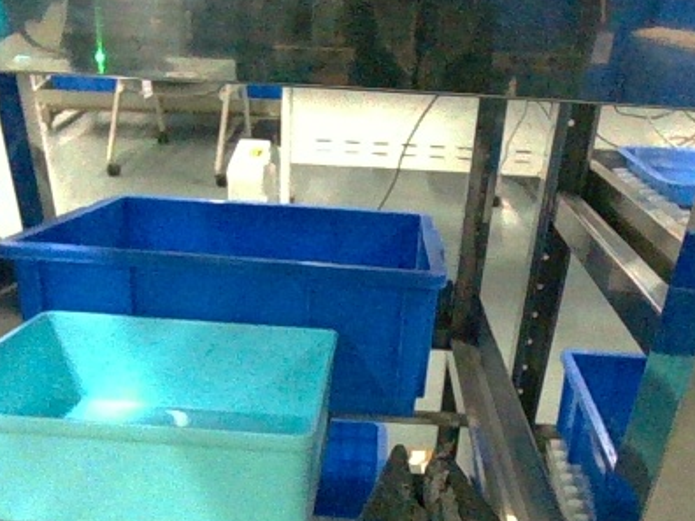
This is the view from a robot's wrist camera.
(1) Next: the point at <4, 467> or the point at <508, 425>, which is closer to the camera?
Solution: The point at <4, 467>
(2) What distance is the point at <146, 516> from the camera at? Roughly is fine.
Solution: Approx. 538 mm
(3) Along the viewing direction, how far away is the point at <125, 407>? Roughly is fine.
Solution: Approx. 749 mm
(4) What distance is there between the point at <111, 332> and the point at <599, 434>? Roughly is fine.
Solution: Approx. 683 mm
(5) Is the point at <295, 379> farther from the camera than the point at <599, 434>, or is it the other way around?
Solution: The point at <599, 434>
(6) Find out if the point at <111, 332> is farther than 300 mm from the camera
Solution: Yes
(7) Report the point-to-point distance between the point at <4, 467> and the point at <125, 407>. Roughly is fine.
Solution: Approx. 218 mm
